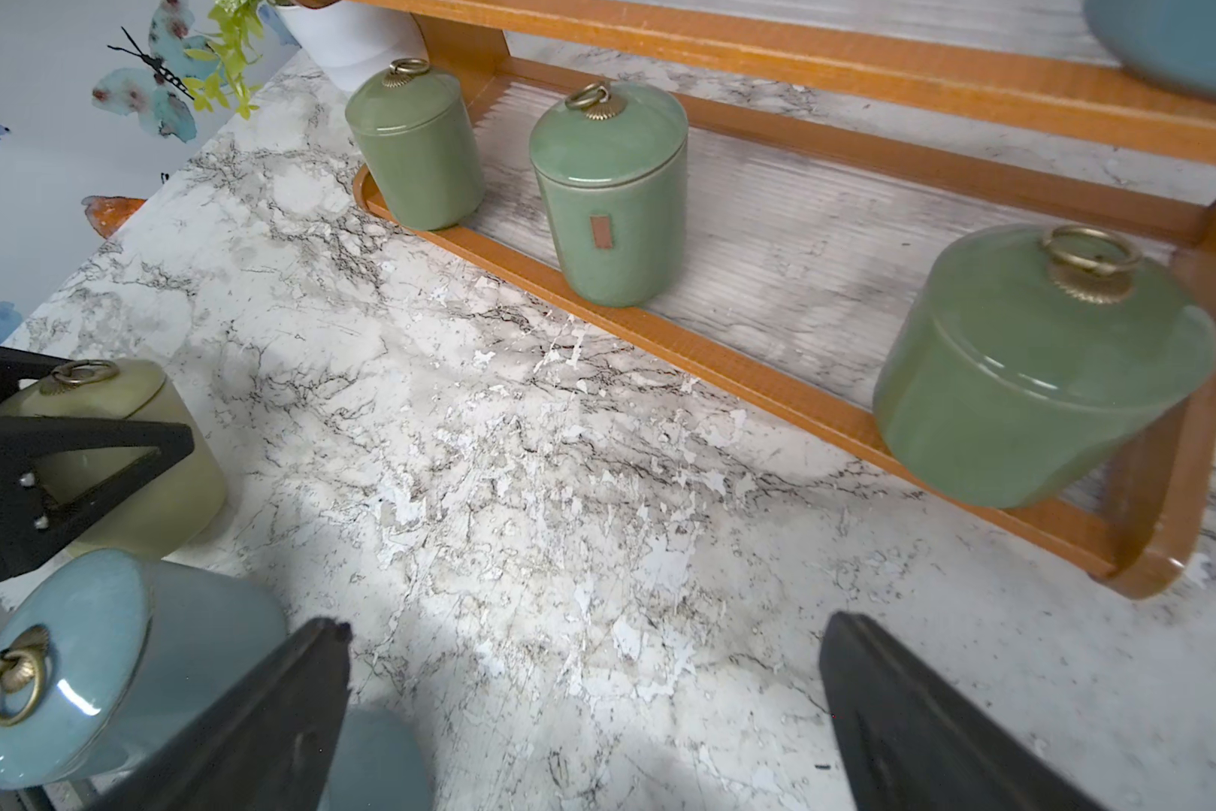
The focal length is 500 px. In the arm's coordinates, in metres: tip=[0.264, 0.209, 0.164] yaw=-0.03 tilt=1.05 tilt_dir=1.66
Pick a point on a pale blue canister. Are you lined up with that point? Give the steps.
Pale blue canister: pixel (131, 638)
Where the gripper would land, going straight down: (662, 689)
Error right in the image ≈ -0.204 m
Error up in the image ≈ 0.014 m
Image right, in the arm's axes = (cos(yaw), sin(yaw)) = (cos(-0.03), sin(-0.03)) = (1.000, -0.030)
Image up, in the arm's axes = (-sin(yaw), cos(yaw)) = (0.030, 1.000)
Move = error right × image right + error up × image up = -0.204 × (1.000, -0.030) + 0.014 × (0.030, 1.000) = (-0.204, 0.020) m
Goal = tip + move = (0.264, 0.209) + (-0.204, 0.020) = (0.060, 0.229) m
Distance to move = √((-0.204)² + 0.020²) = 0.205 m
Lined up (within 0.02 m)? 0.205 ≥ 0.02, so no
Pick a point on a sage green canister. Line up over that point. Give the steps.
Sage green canister: pixel (1053, 343)
Where the gripper would land, going straight down: (662, 689)
Error right in the image ≈ 0.135 m
Error up in the image ≈ 0.081 m
Image right, in the arm's axes = (cos(yaw), sin(yaw)) = (cos(-0.03), sin(-0.03)) = (1.000, -0.030)
Image up, in the arm's axes = (-sin(yaw), cos(yaw)) = (0.030, 1.000)
Move = error right × image right + error up × image up = 0.135 × (1.000, -0.030) + 0.081 × (0.030, 1.000) = (0.137, 0.077) m
Goal = tip + move = (0.264, 0.209) + (0.137, 0.077) = (0.401, 0.286) m
Distance to move = √(0.137² + 0.077²) = 0.157 m
Already lined up (within 0.02 m)? 0.157 ≥ 0.02, so no
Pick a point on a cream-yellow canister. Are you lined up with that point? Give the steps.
Cream-yellow canister: pixel (126, 388)
Where the gripper would land, going straight down: (662, 689)
Error right in the image ≈ -0.257 m
Error up in the image ≈ 0.121 m
Image right, in the arm's axes = (cos(yaw), sin(yaw)) = (cos(-0.03), sin(-0.03)) = (1.000, -0.030)
Image up, in the arm's axes = (-sin(yaw), cos(yaw)) = (0.030, 1.000)
Move = error right × image right + error up × image up = -0.257 × (1.000, -0.030) + 0.121 × (0.030, 1.000) = (-0.253, 0.129) m
Goal = tip + move = (0.264, 0.209) + (-0.253, 0.129) = (0.011, 0.338) m
Distance to move = √((-0.253)² + 0.129²) = 0.284 m
Lined up (within 0.02 m)? 0.284 ≥ 0.02, so no
